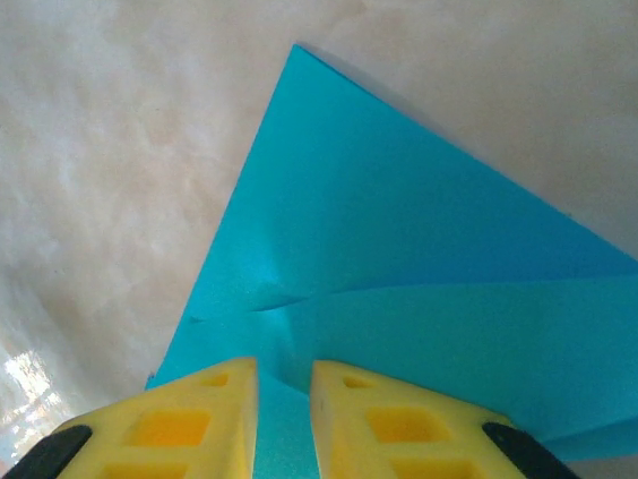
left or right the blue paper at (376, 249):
right
